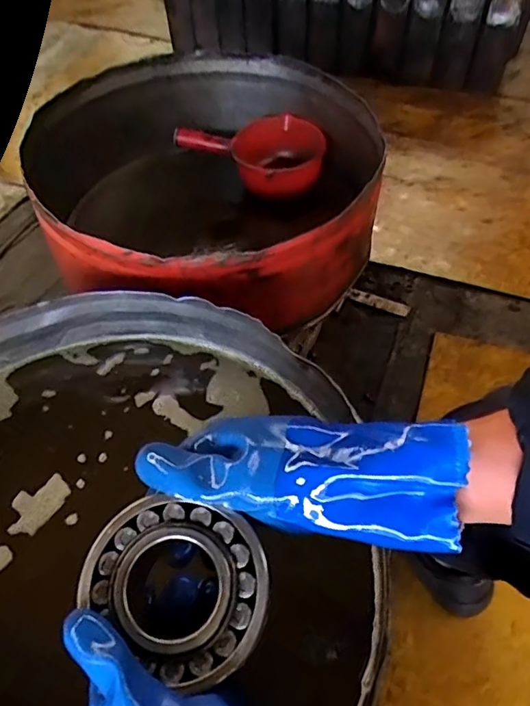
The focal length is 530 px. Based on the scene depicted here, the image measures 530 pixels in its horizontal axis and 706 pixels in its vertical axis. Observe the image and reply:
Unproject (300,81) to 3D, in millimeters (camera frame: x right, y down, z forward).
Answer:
(62, -469, 911)

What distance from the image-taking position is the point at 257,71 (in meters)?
0.951

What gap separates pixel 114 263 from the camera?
0.670 metres

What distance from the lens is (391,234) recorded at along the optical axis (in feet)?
3.608

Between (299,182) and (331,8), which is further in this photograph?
(331,8)

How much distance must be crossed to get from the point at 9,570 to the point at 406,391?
0.666 metres

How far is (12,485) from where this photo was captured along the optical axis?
0.562 metres

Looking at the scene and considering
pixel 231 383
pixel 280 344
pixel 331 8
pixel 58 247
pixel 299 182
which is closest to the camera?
pixel 280 344

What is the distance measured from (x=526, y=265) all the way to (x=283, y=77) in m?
0.590

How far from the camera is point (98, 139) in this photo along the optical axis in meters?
0.934

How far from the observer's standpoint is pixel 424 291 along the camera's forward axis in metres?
1.021

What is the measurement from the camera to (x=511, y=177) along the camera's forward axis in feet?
3.662

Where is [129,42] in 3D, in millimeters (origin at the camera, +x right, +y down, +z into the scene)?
(-424, -970, 1646)

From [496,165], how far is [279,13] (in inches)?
30.61

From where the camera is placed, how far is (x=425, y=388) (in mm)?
917

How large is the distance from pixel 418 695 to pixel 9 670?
0.476m

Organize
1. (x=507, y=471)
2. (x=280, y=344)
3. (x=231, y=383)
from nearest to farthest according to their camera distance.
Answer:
(x=507, y=471) → (x=280, y=344) → (x=231, y=383)

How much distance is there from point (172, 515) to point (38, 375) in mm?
388

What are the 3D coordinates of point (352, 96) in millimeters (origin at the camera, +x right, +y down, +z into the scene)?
(142, -414, 849)

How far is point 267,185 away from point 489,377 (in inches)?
19.95

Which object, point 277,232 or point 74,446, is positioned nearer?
point 74,446

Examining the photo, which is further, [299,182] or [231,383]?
[299,182]

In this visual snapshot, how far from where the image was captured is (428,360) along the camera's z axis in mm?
936
